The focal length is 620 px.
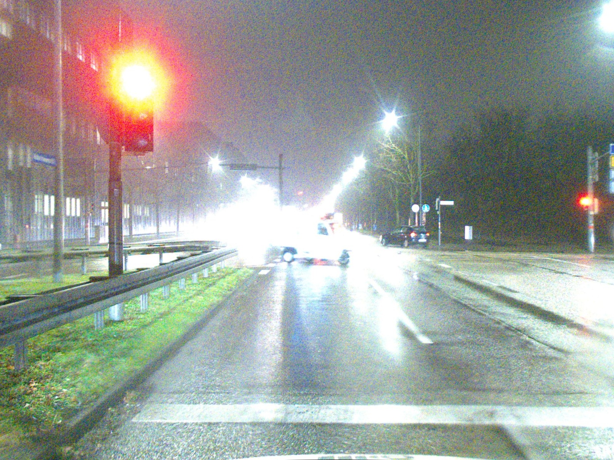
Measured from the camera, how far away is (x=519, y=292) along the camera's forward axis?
13.9m

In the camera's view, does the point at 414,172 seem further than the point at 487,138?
No

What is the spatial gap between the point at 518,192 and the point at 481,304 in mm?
54527

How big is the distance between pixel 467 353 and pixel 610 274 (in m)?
12.9

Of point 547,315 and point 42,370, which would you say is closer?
point 42,370

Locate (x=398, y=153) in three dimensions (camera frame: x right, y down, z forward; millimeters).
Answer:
(8542, -6798, 57772)

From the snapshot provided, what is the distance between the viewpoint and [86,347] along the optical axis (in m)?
6.57

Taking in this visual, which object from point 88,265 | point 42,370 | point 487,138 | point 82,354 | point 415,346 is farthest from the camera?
point 487,138

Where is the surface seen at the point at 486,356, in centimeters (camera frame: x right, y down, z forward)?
(218, 147, 745)

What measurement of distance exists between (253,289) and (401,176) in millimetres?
44029

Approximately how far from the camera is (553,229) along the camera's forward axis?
4984 cm

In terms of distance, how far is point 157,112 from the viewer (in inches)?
344

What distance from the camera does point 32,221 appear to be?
5332 centimetres

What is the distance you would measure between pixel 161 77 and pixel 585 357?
6.55 metres

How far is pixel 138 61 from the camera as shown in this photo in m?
8.66

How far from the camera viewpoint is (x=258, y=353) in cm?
756

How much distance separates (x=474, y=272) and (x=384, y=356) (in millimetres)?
12341

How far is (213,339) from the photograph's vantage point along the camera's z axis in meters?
8.44

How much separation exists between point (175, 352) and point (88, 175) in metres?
41.2

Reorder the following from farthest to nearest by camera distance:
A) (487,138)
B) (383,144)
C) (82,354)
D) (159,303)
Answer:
1. (487,138)
2. (383,144)
3. (159,303)
4. (82,354)

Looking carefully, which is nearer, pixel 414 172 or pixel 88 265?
pixel 88 265

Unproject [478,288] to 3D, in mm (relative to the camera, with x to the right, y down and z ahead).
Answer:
(4077, 1333, 14552)

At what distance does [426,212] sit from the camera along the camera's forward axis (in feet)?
172
